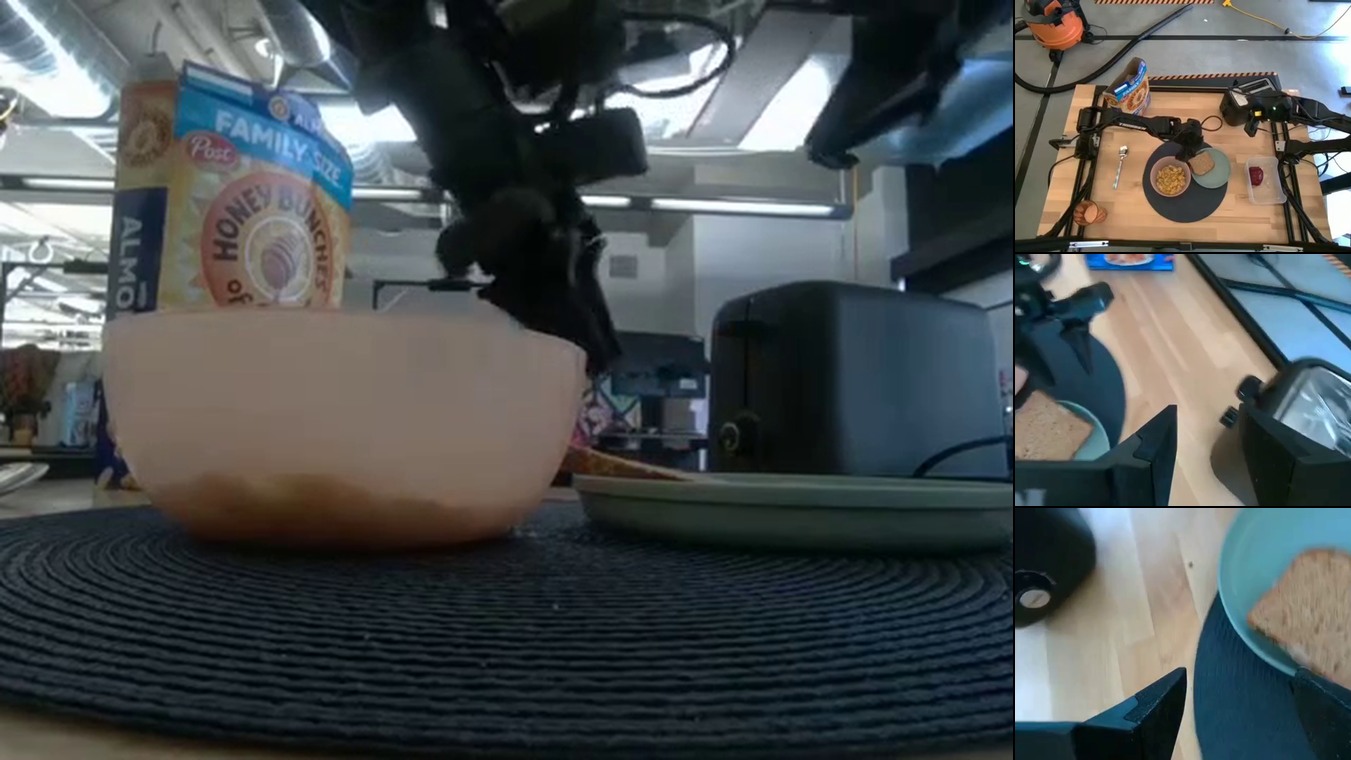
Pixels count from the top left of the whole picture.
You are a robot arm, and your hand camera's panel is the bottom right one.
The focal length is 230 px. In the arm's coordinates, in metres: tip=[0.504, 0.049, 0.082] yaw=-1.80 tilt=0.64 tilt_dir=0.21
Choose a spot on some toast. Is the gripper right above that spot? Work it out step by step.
Toast: pixel (1347, 621)
Where the gripper would land: (1259, 680)
Gap right in the picture ~ 0.064 m
Gap up in the picture ~ 0.037 m
Picture right, in the arm's axes = (cos(yaw), sin(yaw)) = (cos(-1.80), sin(-1.80)) = (-0.227, -0.974)
Picture up, in the arm's axes = (-sin(yaw), cos(yaw)) = (0.974, -0.227)
Move = gap right * picture right + gap up * picture up = 0.064 * (-0.227, -0.974) + 0.037 * (0.974, -0.227) = (0.022, -0.071) m
Target = tip + move = (0.504, 0.049) + (0.022, -0.071) = (0.526, -0.022) m
Distance to move = sqrt(0.022**2 + (-0.071)**2) = 0.074 m
Lined up (within 0.02 m)? 0.074 >= 0.02, so no
